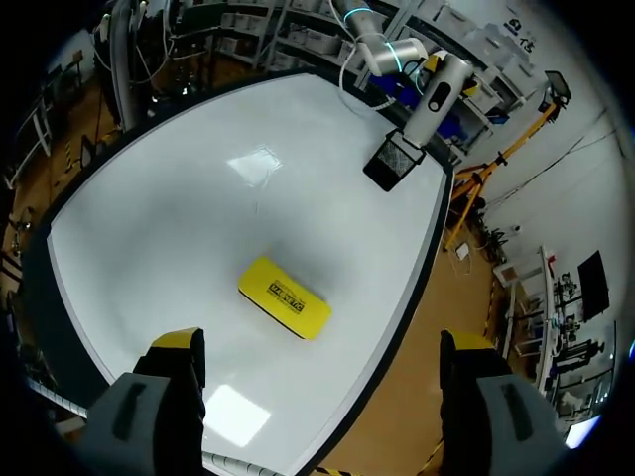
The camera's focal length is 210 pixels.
the yellow eraser at <265, 285> depth: 227 millimeters
the yellow eraser at <265, 285> estimated length: 108 millimeters
